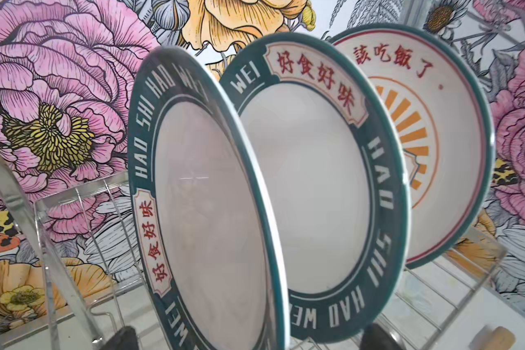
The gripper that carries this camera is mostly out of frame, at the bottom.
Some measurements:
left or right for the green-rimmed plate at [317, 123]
Right.
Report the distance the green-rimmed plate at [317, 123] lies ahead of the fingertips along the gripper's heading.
11.7 cm or so.
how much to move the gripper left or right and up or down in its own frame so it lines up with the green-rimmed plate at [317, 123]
You'd move 4.5 cm right and 4.0 cm up.
